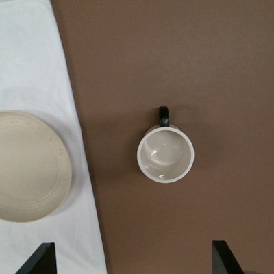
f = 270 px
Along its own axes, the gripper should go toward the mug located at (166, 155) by 1.7 in right and 0.3 in up.
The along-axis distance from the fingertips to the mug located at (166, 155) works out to 14.4 in.
